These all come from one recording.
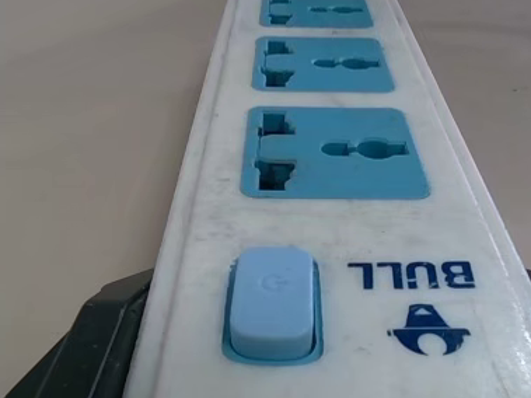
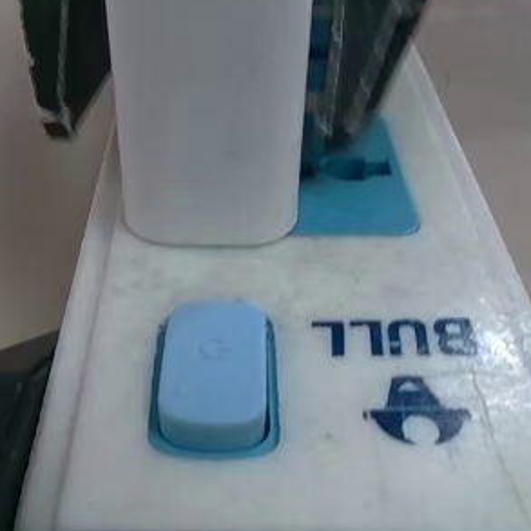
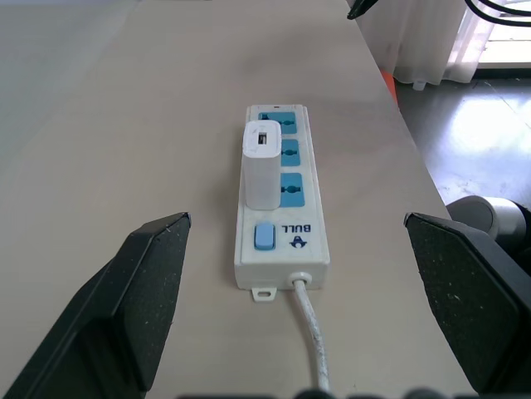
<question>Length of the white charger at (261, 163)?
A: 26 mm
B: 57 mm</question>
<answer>B</answer>
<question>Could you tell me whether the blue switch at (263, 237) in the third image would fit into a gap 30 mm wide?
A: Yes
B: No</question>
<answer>A</answer>
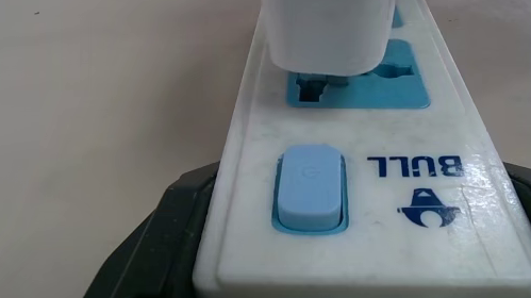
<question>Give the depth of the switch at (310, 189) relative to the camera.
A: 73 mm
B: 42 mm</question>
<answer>A</answer>
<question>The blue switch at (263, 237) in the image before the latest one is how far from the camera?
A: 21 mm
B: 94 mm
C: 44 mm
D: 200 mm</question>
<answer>D</answer>
